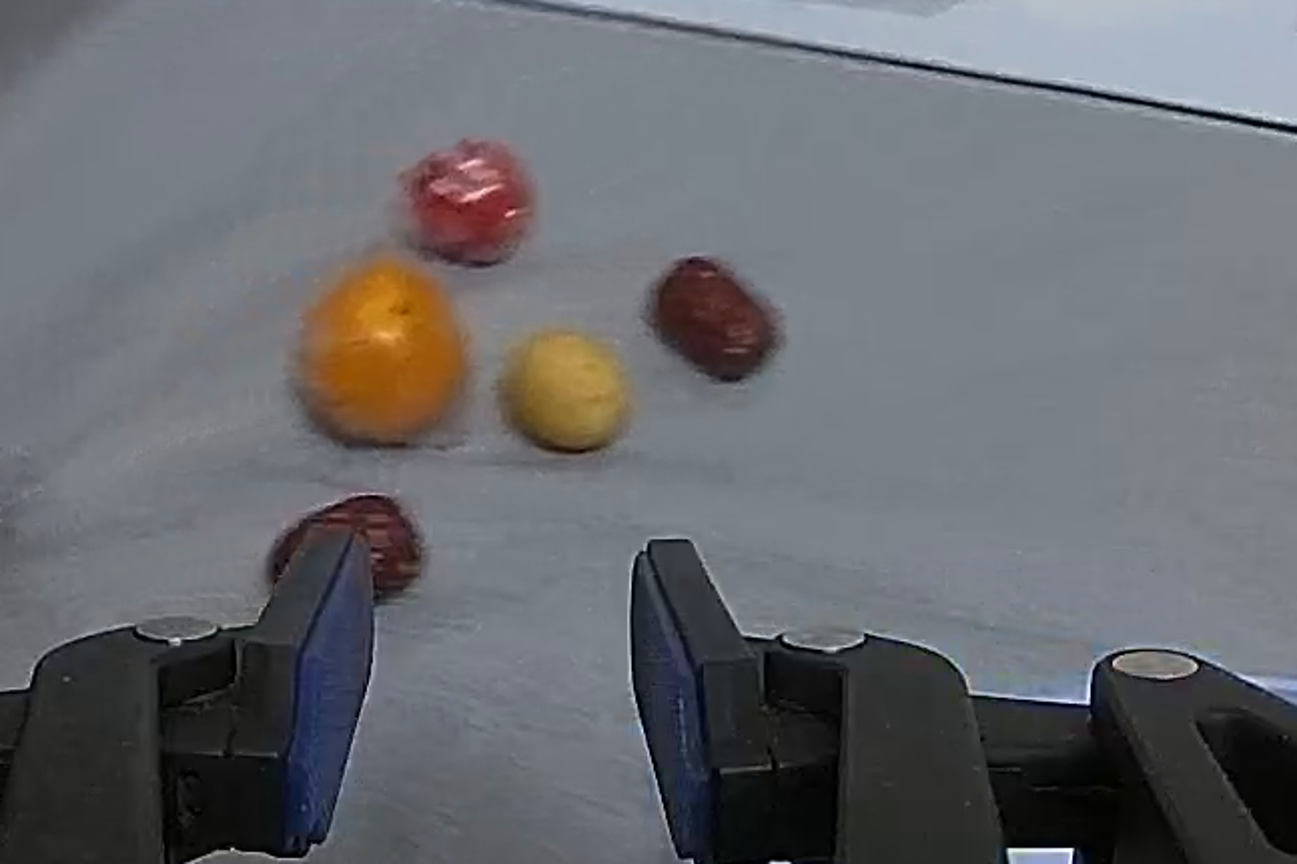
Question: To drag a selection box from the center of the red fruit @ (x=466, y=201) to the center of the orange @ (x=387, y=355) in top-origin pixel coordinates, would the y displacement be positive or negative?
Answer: positive

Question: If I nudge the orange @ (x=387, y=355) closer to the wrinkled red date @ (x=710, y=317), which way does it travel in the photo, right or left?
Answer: right

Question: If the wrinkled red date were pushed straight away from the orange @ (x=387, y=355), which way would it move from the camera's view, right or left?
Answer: right

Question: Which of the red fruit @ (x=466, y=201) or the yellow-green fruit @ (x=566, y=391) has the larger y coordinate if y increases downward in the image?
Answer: the yellow-green fruit

